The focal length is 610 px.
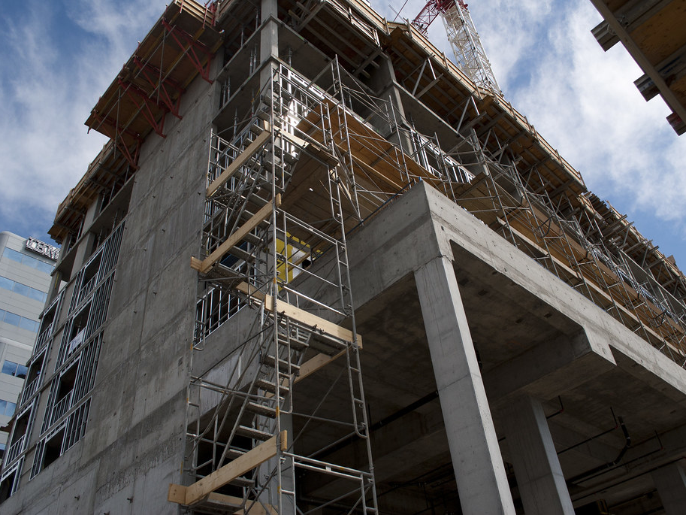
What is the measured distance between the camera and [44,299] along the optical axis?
71826 mm

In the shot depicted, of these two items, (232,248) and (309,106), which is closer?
(232,248)

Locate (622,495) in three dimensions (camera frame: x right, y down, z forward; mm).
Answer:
(10813, 9212, 23535)

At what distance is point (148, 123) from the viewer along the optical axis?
1139 inches

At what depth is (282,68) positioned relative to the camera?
20.6m

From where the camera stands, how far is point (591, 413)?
59.5 ft

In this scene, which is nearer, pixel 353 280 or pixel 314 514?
pixel 353 280

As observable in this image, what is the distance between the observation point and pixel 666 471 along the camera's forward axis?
19.7m

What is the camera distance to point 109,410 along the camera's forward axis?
1981 centimetres

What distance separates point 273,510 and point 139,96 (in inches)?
851

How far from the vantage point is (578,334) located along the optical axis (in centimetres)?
1440

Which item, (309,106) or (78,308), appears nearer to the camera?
(309,106)

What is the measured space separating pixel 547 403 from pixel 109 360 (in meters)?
14.6

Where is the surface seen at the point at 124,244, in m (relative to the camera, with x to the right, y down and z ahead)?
(-8.97, -0.53, 25.47)

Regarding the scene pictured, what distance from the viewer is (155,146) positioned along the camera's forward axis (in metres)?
27.5

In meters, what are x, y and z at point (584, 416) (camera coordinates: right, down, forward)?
(7.21, 4.74, 18.21)

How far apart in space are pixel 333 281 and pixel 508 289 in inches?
151

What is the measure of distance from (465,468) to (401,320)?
466cm

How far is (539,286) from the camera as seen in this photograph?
542 inches

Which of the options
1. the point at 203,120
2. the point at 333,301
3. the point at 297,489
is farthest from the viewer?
the point at 203,120

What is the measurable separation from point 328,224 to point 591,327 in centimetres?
722

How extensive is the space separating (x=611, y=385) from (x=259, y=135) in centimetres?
1155

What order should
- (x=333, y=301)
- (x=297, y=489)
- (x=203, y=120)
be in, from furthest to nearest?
(x=203, y=120)
(x=297, y=489)
(x=333, y=301)
